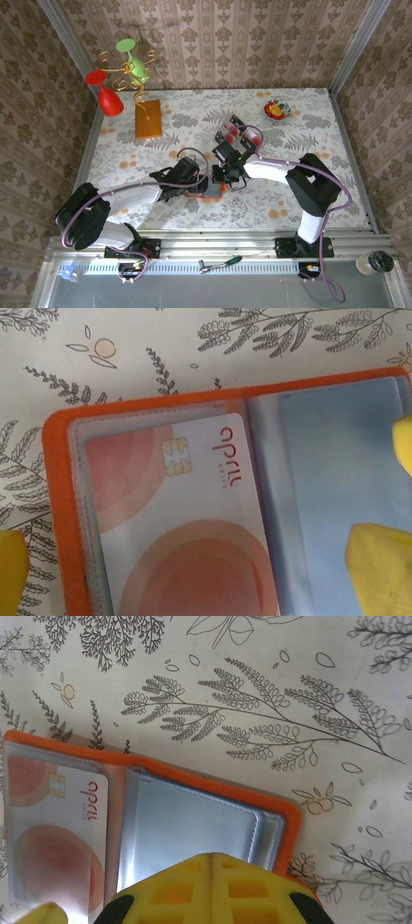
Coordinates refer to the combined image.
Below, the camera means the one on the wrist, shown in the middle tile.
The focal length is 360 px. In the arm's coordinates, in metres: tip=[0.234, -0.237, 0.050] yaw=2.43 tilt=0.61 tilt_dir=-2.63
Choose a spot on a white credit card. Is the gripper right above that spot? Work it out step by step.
White credit card: at (186, 533)
Where the gripper would land: (175, 533)
Gap right in the picture ≈ 0.003 m
Gap up in the picture ≈ -0.001 m
Picture right, in the arm's axes = (cos(yaw), sin(yaw)) = (cos(2.43), sin(2.43)) = (-0.757, 0.653)
Picture up, in the arm's axes = (-sin(yaw), cos(yaw)) = (-0.653, -0.757)
Move = gap right · picture right + gap up · picture up = 0.003 · (-0.757, 0.653) + (-0.001) · (-0.653, -0.757) = (-0.002, 0.003) m
Goal = tip + move = (0.234, -0.237) + (-0.002, 0.003) = (0.232, -0.234) m
Distance to move = √((-0.002)² + 0.003²) = 0.004 m
Lined up (within 0.02 m)? 0.004 < 0.02, so yes
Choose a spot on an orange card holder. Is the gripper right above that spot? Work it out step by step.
Orange card holder: at (57, 496)
Where the gripper would land: (175, 533)
Gap right in the picture ≈ -0.035 m
Gap up in the picture ≈ 0.012 m
Picture right, in the arm's axes = (cos(yaw), sin(yaw)) = (cos(2.43), sin(2.43)) = (-0.757, 0.653)
Picture up, in the arm's axes = (-sin(yaw), cos(yaw)) = (-0.653, -0.757)
Move = gap right · picture right + gap up · picture up = -0.035 · (-0.757, 0.653) + 0.012 · (-0.653, -0.757) = (0.019, -0.032) m
Goal = tip + move = (0.234, -0.237) + (0.019, -0.032) = (0.253, -0.269) m
Distance to move = √(0.019² + (-0.032)²) = 0.037 m
Lined up (within 0.02 m)? 0.037 ≥ 0.02, so no
